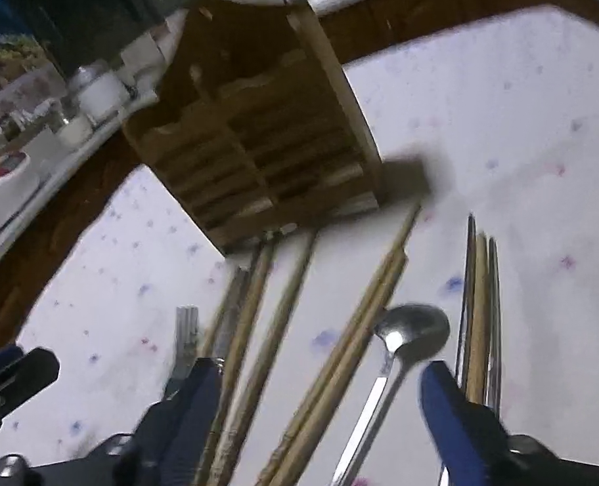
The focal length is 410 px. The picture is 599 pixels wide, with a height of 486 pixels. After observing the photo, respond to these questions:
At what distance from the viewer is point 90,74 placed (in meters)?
1.611

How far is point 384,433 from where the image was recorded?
6.08 inches

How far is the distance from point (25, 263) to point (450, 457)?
1.260 meters

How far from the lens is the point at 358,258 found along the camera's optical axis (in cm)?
24.5

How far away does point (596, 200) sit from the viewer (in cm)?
17.8

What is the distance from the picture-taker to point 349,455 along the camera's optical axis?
15.4 cm

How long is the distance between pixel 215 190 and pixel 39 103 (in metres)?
2.231

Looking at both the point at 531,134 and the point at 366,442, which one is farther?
the point at 531,134

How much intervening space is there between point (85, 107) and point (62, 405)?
174.8 centimetres

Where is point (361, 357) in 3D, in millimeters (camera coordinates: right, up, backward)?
(30, -56, -190)

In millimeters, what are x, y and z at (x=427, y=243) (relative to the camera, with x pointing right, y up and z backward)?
(74, 0, -226)

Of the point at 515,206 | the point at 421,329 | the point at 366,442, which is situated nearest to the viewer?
the point at 366,442

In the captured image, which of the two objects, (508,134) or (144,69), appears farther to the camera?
(144,69)

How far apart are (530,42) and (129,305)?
50.7cm

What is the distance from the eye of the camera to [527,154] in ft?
0.771

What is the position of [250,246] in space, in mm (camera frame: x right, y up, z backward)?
(-38, -3, -317)

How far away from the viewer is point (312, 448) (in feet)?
0.540

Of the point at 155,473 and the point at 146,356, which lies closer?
the point at 155,473

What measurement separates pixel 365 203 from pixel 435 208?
0.056 meters

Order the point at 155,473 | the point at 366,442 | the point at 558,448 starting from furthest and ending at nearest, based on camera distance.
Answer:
the point at 366,442 → the point at 558,448 → the point at 155,473

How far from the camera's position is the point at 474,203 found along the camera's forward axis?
22.9 cm

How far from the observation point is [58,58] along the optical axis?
78.50 inches

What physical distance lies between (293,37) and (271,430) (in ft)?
0.823
